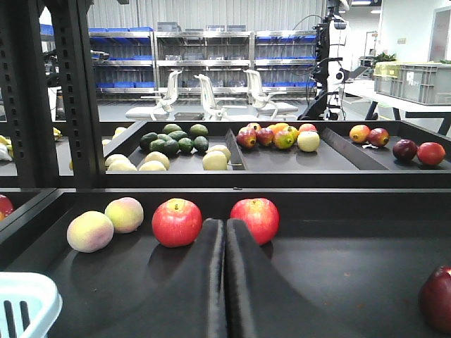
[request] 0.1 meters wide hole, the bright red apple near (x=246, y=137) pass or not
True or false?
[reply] true
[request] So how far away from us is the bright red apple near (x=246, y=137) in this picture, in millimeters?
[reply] 1345 millimeters.
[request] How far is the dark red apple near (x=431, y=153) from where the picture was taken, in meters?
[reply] It's 1.119 meters away.
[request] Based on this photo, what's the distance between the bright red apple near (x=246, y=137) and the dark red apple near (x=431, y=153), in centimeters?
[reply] ~61.8 centimeters
